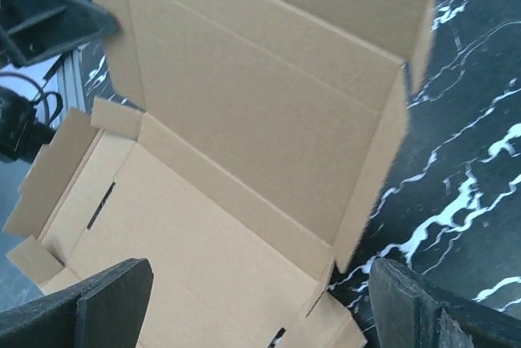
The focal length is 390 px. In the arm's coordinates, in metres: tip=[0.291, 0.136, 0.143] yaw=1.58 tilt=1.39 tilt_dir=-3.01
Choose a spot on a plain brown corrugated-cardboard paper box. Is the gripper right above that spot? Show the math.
Plain brown corrugated-cardboard paper box: pixel (243, 184)
Spot straight below the gripper: (377, 327)
Error right in the picture ≈ -0.069 m
Error up in the picture ≈ 0.102 m
Picture right, in the arm's axes = (cos(yaw), sin(yaw)) = (cos(1.58), sin(1.58)) = (-0.009, 1.000)
Picture up, in the arm's axes = (-sin(yaw), cos(yaw)) = (-1.000, -0.009)
Move = error right × picture right + error up × picture up = -0.069 × (-0.009, 1.000) + 0.102 × (-1.000, -0.009) = (-0.101, -0.070) m
Target = tip + move = (0.291, 0.136) + (-0.101, -0.070) = (0.190, 0.066) m
Distance to move = √((-0.101)² + (-0.070)²) = 0.123 m
Lined up (within 0.02 m)? 0.123 ≥ 0.02, so no
